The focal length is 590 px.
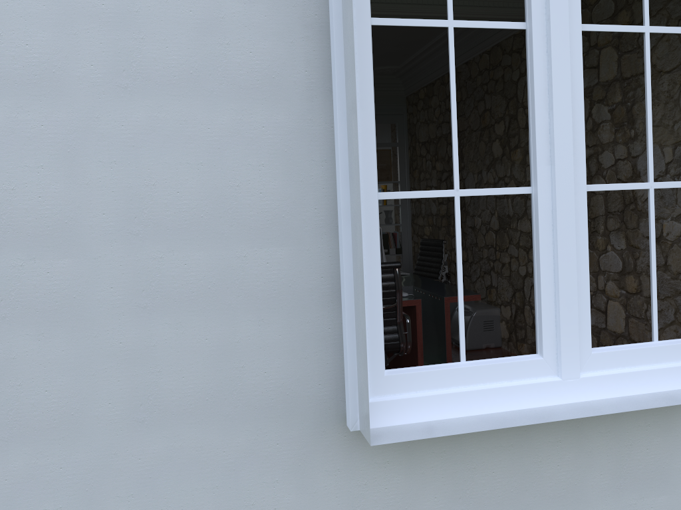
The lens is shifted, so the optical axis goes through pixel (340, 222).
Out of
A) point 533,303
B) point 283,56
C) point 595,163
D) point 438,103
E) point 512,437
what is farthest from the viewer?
point 438,103

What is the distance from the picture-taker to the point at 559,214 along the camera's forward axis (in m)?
1.95

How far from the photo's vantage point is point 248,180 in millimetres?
1863

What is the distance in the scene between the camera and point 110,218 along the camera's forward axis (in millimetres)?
1774

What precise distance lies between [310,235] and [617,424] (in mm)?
1347

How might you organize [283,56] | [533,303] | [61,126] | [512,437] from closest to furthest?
1. [61,126]
2. [283,56]
3. [512,437]
4. [533,303]

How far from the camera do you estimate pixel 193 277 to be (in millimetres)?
1831

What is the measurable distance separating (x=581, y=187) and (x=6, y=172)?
5.92 feet

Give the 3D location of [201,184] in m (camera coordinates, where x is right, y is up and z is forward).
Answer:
(-0.43, 0.12, 1.83)

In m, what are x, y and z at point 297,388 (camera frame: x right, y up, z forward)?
(-0.14, -0.54, 1.91)

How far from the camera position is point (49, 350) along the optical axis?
5.72 feet

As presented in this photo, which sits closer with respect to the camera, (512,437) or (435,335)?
(512,437)

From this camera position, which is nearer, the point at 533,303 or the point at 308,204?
the point at 308,204

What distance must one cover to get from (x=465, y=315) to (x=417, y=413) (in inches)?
150

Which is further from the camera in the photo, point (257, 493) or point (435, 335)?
point (435, 335)

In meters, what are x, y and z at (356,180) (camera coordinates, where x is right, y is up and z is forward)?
(0.05, 0.12, 1.71)

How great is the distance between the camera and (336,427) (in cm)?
194

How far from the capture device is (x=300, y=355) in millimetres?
1908

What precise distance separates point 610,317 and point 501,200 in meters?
1.67

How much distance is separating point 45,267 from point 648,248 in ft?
10.9

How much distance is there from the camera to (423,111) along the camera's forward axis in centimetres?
712

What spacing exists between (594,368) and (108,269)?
1.62m

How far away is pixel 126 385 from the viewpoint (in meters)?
1.79
